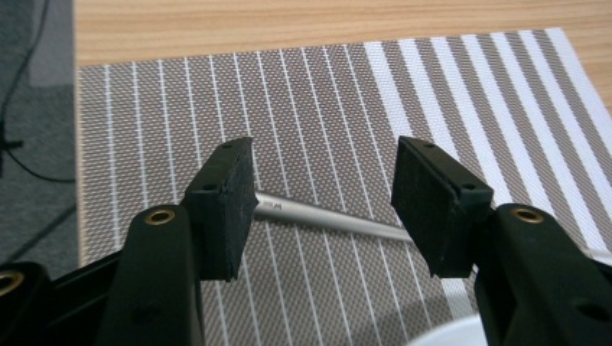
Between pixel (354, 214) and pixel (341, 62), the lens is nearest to pixel (354, 214).
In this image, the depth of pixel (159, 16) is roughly 17.0cm.
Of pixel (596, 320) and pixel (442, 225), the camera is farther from pixel (442, 225).
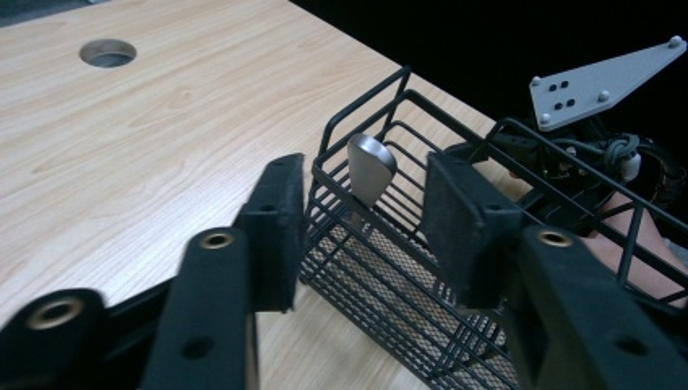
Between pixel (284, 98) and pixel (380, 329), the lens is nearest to pixel (380, 329).
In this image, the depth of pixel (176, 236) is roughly 25.2cm.
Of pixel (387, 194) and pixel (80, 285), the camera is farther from pixel (387, 194).
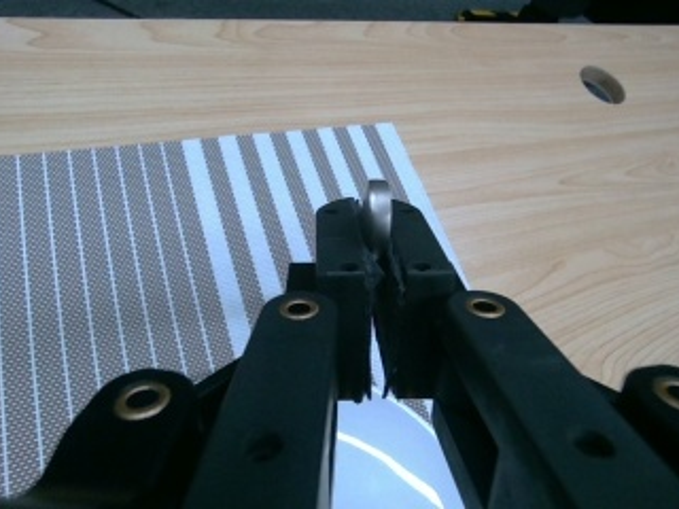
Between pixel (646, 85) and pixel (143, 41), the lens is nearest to pixel (143, 41).
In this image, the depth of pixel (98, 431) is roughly 5.5cm.
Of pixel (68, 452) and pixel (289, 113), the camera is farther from pixel (289, 113).
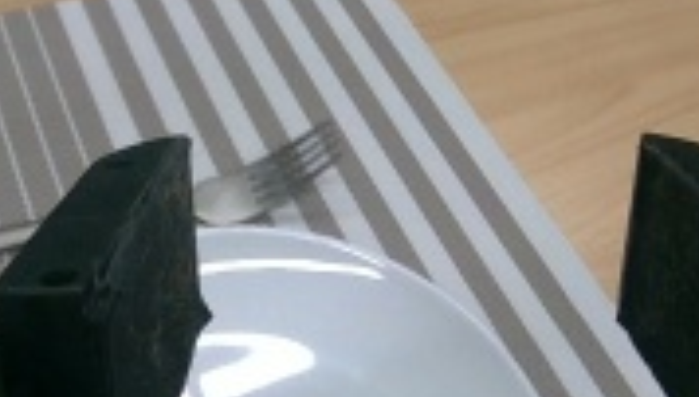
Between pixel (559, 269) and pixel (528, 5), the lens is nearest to pixel (559, 269).
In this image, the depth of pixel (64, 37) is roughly 37.8cm.
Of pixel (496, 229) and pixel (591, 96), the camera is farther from pixel (591, 96).
